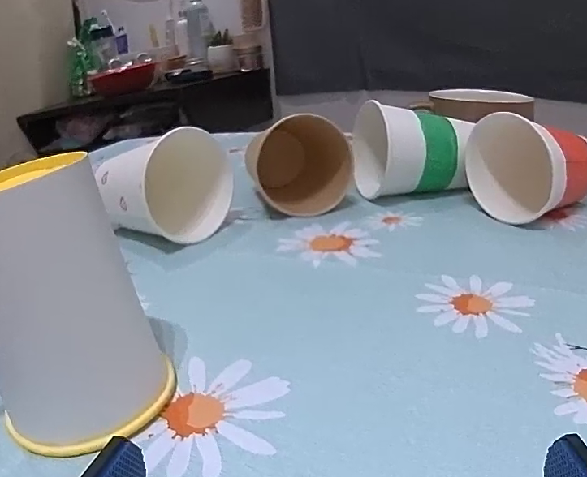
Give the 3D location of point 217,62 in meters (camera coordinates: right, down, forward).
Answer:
(-0.196, -0.452, 1.212)

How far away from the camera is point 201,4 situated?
47.50 inches

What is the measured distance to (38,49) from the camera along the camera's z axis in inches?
49.83

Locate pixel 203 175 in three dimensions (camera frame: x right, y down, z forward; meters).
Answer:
(-0.061, -0.043, 0.333)

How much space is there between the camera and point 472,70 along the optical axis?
985 millimetres

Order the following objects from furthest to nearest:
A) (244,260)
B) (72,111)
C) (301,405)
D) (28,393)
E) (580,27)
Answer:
(72,111) > (580,27) > (244,260) > (301,405) > (28,393)

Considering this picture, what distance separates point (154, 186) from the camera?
0.297 m

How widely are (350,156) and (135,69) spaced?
946 millimetres

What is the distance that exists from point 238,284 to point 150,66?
1031 mm

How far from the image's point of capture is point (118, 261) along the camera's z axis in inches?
6.54

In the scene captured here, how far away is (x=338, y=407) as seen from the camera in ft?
0.539

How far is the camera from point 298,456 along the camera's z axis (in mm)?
144

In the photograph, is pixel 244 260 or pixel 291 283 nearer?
pixel 291 283

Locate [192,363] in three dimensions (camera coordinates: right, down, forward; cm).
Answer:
(-4.2, 5.0, 19.6)

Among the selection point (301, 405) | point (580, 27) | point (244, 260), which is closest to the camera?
point (301, 405)

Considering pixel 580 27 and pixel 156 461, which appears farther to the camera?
pixel 580 27

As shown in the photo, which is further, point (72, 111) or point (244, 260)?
point (72, 111)

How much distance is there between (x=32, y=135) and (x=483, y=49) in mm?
1194

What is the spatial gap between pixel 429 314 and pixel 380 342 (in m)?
0.031

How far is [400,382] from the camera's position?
173 millimetres

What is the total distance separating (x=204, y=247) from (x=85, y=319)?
16.4 cm

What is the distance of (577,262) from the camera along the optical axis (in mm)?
248

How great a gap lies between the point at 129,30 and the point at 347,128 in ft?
2.351
